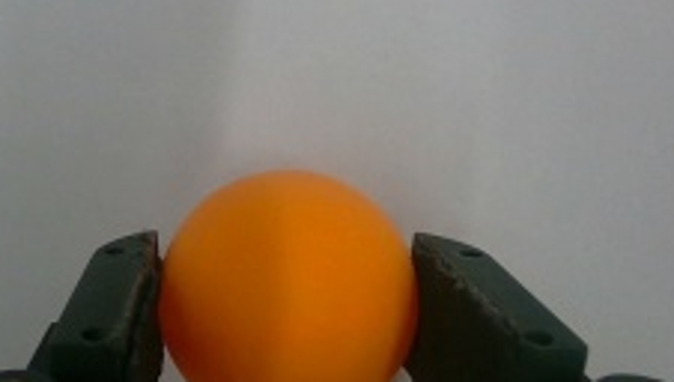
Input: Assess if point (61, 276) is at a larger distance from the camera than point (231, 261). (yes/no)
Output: Yes
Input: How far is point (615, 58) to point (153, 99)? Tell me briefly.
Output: About 8.5 centimeters apart.
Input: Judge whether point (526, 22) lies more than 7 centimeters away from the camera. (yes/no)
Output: Yes
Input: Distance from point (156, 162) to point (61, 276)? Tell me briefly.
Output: About 3.0 centimeters apart.
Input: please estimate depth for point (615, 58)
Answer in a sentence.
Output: Its depth is about 12.7 centimeters.
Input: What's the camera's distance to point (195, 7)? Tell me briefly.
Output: About 12.5 centimeters.
